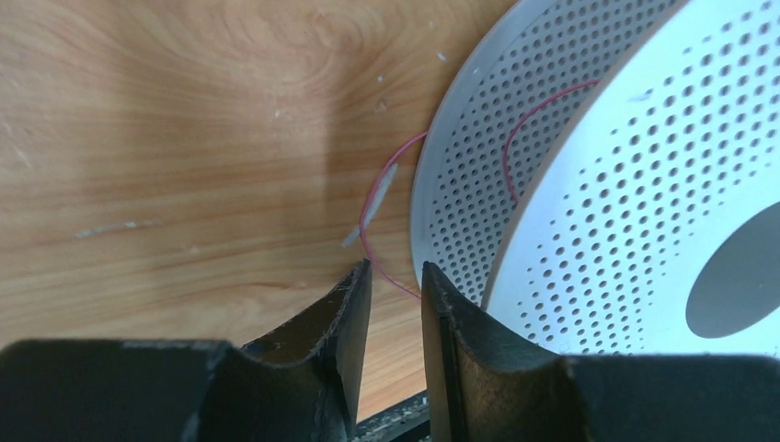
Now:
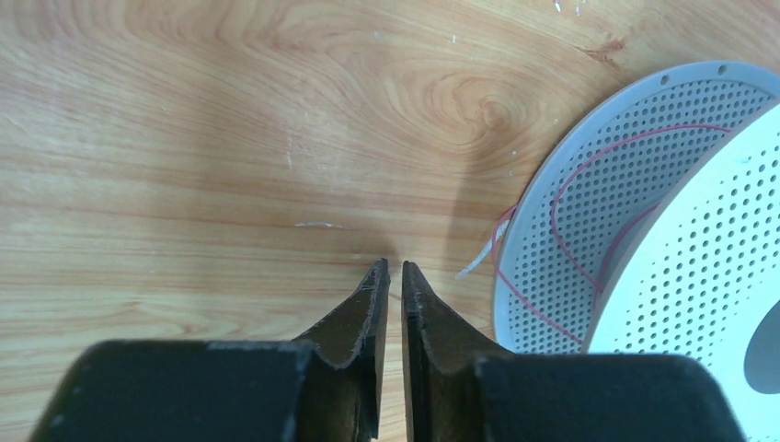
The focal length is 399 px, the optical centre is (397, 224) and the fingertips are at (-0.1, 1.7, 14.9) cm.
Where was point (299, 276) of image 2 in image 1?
[113, 295]
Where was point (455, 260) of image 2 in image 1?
[338, 225]
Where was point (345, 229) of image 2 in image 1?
[158, 225]
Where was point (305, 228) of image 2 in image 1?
[95, 237]
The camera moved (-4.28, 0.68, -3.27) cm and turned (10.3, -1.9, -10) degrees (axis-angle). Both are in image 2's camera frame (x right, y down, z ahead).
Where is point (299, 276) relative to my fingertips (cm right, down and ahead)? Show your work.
Match in image 1: (113, 295)
Lens distortion: small
With the camera's turn undone = (113, 295) rotated by (-10.3, 1.9, 10) degrees = (108, 318)
Parallax in x = 108 - 299 = -191 px
Pixels from centre = 108 - 397 = -289 px
Depth = (focal length * move right - pixels from centre * move ahead) / parallax = (399 * (-4.28) - (-289) * (-3.27)) / (-191) = (-1707.72 - 945.03) / (-191) = -2652.75 / (-191) = 13.9 cm
Right of the camera = (x - centre x) * depth / focal length = (299 - 397) * 13.9 / 399 = -3.4 cm
Down from the camera = (y - centre y) * depth / focal length = (276 - 224) * 13.9 / 399 = 1.8 cm
Offset = (right, down, depth) - fingertips = (-3.4, 1.8, 13.9) - (-0.1, 1.7, 14.9) = (-3.3, 0.1, -1.0) cm
Between the fingers? maybe
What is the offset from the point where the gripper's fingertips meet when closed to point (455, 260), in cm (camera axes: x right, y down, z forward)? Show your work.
Match in image 1: (338, 225)
Lens distortion: small
With the camera's turn undone = (338, 225) rotated by (-10.3, 1.9, 10) degrees = (345, 288)
Parallax in x = 345 - 455 = -110 px
Pixels from centre = 345 - 397 = -52 px
Depth = (focal length * move right - pixels from centre * move ahead) / parallax = (399 * (-4.28) - (-52) * (-3.27)) / (-110) = (-1707.72 - 170.04) / (-110) = -1877.76 / (-110) = 17.1 cm
Right of the camera = (x - centre x) * depth / focal length = (455 - 397) * 17.1 / 399 = 2.5 cm
Down from the camera = (y - centre y) * depth / focal length = (260 - 224) * 17.1 / 399 = 1.5 cm
Offset = (right, down, depth) - fingertips = (2.5, 1.5, 17.1) - (-0.1, 1.7, 14.9) = (2.6, -0.2, 2.2) cm
Between the fingers? no
